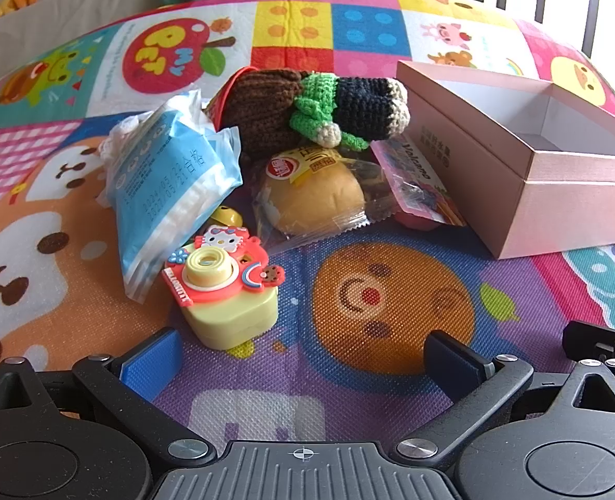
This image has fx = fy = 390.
Please identify which of the surface at (521, 89) and the surface at (283, 201) is nearest the camera. Answer in JSON. Answer: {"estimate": "surface at (283, 201)"}
Say whether the surface at (28, 373) is located less than 6 inches from the camera that shot this. Answer in JSON. Answer: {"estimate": true}
From the camera, how far is the surface at (406, 326)? Use inches. Answer in JSON. Answer: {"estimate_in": 6.6}
what is the distance from camera to the surface at (97, 239) minus the distance to the surface at (209, 199)
Use inches. Answer in JSON. Answer: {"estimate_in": 1.6}
From this vantage point, how far off is the surface at (293, 348)? Use inches. Answer in JSON. Answer: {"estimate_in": 6.2}
